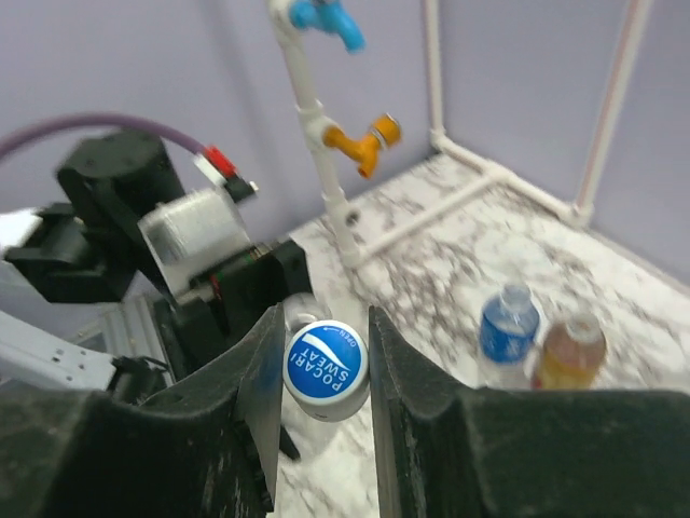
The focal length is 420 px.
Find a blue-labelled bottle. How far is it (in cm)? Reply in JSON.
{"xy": [509, 328], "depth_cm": 46.1}
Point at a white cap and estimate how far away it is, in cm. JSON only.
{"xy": [327, 355], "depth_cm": 13.1}
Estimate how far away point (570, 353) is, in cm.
45.0
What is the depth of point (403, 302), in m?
0.717
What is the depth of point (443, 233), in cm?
80.9
